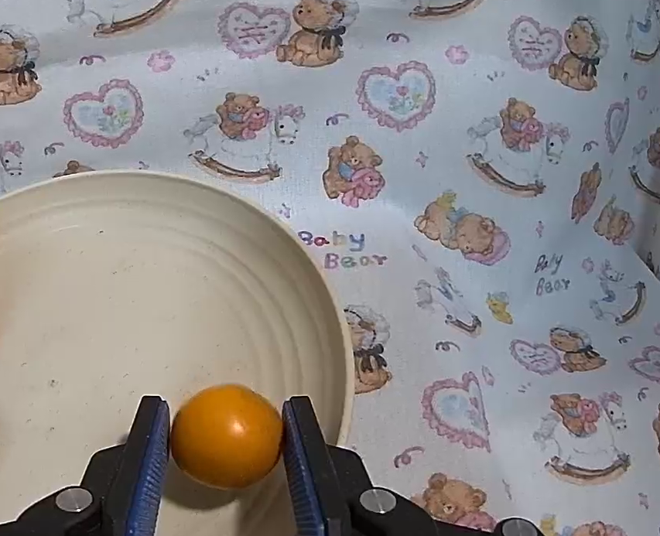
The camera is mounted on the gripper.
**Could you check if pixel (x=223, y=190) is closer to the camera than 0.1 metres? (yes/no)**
no

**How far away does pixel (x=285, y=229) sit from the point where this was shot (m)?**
Pixel (x=285, y=229) sits about 0.174 metres away.

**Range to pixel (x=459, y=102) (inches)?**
Estimated at 8.1 inches.

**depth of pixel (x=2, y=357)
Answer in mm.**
145 millimetres or so.

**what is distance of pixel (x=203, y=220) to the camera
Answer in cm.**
That's 19.0 centimetres.

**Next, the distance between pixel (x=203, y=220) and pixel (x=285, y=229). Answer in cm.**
About 3.9 centimetres, straight-line.

